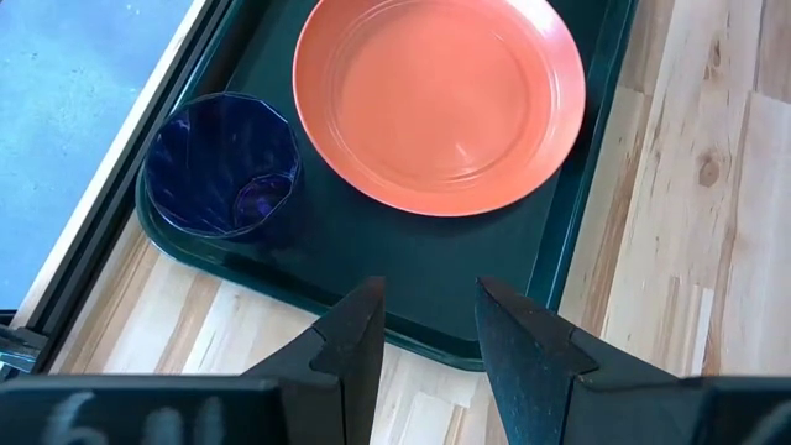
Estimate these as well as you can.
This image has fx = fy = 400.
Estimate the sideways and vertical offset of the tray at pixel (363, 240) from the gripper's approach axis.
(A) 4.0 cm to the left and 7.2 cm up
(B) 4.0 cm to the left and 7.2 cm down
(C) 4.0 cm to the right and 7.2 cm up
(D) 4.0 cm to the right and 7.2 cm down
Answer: (B)
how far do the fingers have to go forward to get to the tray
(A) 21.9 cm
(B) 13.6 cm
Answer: (A)
